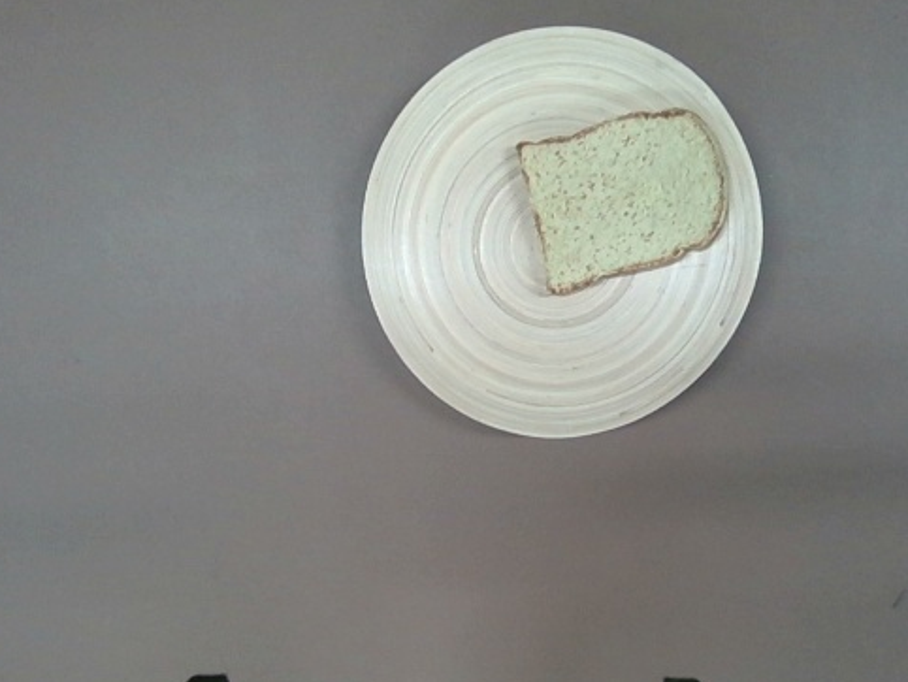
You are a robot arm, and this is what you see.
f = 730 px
Taking depth into account, the bread at (626, 193) and the plate at (534, 362) are 5.8 inches apart.
Measured from the camera, the bread at (626, 193) is 21.5 inches away.
The z-distance from the camera to the plate at (534, 362) is 23.6 inches.
The plate at (534, 362) has a width of 12.0 inches.
To fit around the bread at (626, 193), the fingers should spread 5.5 inches.
